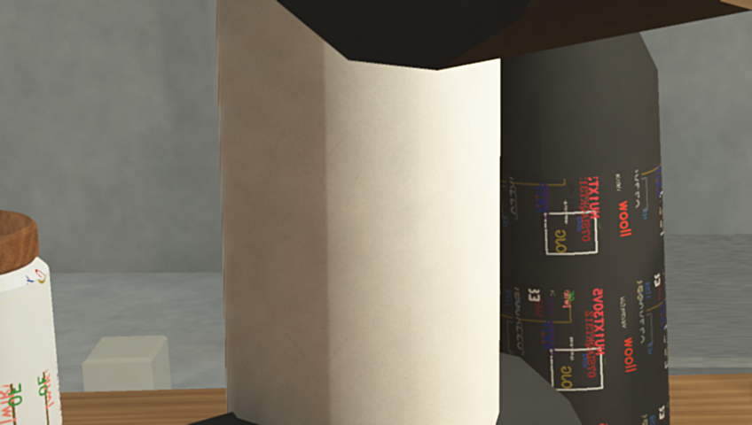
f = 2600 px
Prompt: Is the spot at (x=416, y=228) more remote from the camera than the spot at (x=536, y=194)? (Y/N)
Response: N

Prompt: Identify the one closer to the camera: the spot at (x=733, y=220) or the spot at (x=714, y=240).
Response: Going with the spot at (x=714, y=240).

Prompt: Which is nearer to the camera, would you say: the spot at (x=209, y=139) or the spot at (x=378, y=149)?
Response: The spot at (x=378, y=149) is the nearer one.

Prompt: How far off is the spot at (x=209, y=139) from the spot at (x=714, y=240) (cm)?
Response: Around 202.5 cm.

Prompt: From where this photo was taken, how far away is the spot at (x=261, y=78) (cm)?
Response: It's roughly 70.5 cm from the lens.

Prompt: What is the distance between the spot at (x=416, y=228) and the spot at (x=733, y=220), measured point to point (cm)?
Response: Around 342.9 cm.

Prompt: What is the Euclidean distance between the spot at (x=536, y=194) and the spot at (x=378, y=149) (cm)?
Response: Estimated: 35.4 cm.

